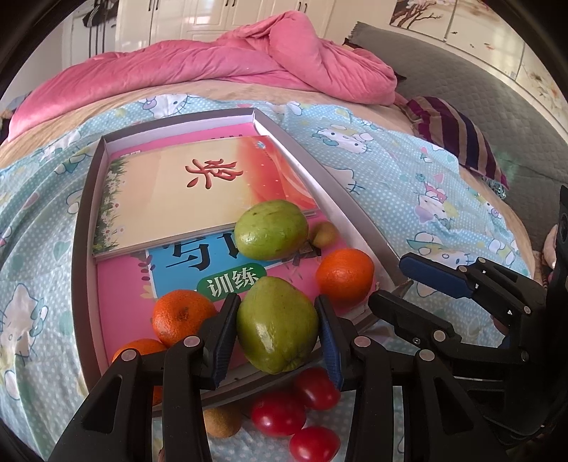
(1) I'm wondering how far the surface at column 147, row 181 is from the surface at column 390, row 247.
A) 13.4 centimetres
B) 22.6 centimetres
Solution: B
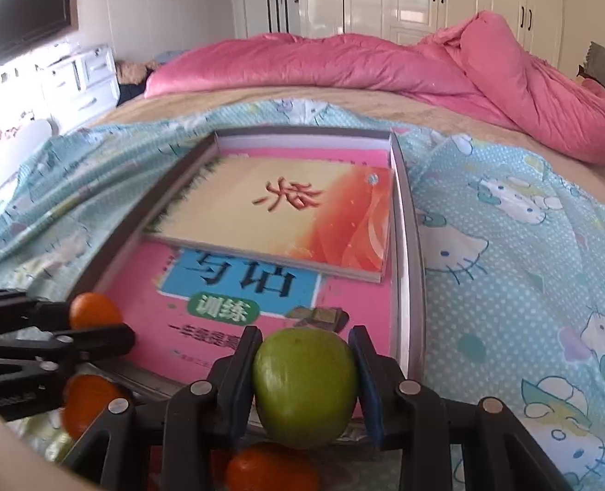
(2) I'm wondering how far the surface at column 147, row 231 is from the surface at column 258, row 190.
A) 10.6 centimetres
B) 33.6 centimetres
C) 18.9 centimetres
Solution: A
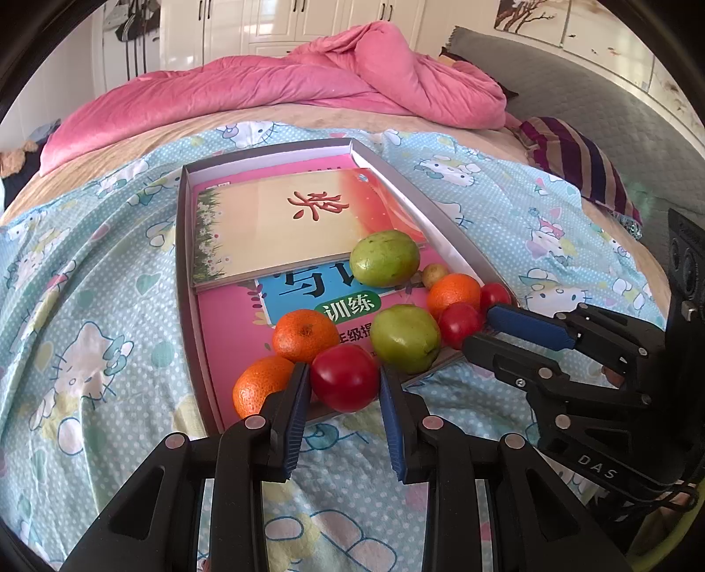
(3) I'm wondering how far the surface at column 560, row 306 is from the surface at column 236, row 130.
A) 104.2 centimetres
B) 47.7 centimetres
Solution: B
